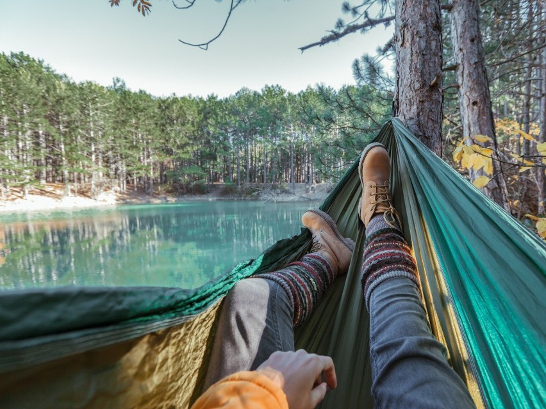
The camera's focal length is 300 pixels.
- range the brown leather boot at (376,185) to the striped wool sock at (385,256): 10 inches
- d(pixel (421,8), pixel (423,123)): 13 inches
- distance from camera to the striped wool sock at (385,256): 25 inches
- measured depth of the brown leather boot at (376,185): 33 inches
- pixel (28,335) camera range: 11 inches
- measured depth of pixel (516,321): 15 inches
